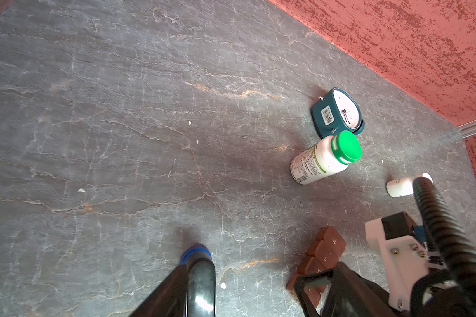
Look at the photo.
Operator: Turn this picture through a full turn: is the green lid then on the left or right of it?
Robot: Right
Operator: Suppose a fan blew on the white bottle at [327, 158] from the side that faces the centre of the picture. Which way would it get pushed, left or right?
Robot: Right
